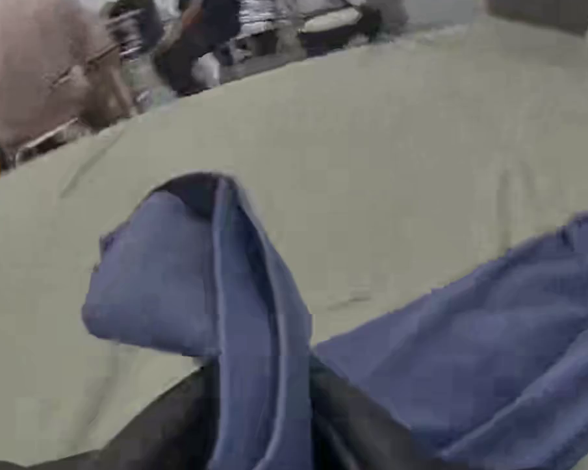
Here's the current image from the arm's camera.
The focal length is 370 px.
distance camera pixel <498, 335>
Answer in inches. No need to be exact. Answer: Approximately 8 in.
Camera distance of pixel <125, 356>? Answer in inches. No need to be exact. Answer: The camera is 11 in from pixel <125, 356>.
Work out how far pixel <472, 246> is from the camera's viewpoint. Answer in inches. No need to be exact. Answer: It's 12 in away.
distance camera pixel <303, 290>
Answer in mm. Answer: I'd say 302 mm.
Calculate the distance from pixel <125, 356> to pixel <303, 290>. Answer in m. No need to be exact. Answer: About 0.16 m.
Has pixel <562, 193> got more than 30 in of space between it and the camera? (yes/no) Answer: No
